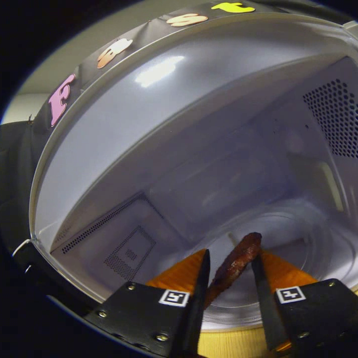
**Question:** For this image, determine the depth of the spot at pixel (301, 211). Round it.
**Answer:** About 18 centimeters

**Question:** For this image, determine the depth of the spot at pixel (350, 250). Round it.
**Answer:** About 7 centimeters

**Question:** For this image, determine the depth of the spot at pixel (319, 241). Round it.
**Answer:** About 12 centimeters

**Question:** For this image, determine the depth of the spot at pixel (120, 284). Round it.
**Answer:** About 18 centimeters

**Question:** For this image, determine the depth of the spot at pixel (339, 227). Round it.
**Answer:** About 10 centimeters

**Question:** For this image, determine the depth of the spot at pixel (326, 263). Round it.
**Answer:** About 9 centimeters

